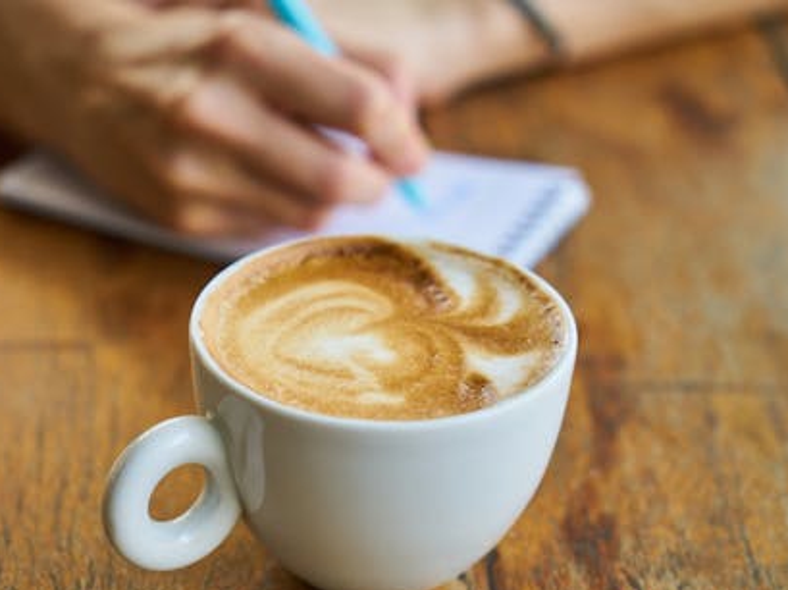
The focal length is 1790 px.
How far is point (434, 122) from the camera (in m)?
0.746
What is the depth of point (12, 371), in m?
0.549
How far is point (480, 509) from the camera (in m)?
0.421
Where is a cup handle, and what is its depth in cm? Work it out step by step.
Pixel: (147, 477)
Edge pixels: (145, 567), (197, 417)
Size in pixels = sqrt((197 - 145)^2 + (567 - 417)^2) = 159 px
Real size: about 3.8 cm
Depth = focal length * real size / size in pixels = 1790 * 3.8 / 159 = 42.8 cm
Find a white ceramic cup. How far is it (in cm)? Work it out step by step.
Pixel: (340, 479)
Edge pixels: (108, 490), (544, 471)
Size in pixels = sqrt((544 - 108)^2 + (490 - 471)^2) = 436 px
Real size: about 10.2 cm
Depth = focal length * real size / size in pixels = 1790 * 10.2 / 436 = 41.9 cm
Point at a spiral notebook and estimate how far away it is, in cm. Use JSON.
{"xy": [447, 216], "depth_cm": 64.1}
